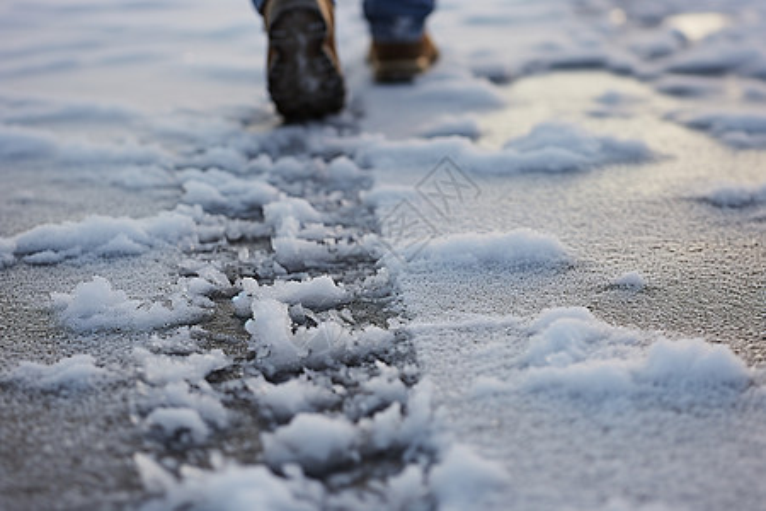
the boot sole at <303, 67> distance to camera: 187.6 centimeters
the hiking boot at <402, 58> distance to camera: 225.5 centimeters
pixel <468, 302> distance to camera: 139.8 centimeters
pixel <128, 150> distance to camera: 183.3 centimeters
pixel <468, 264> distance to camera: 147.4 centimeters
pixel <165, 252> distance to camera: 151.8 centimeters
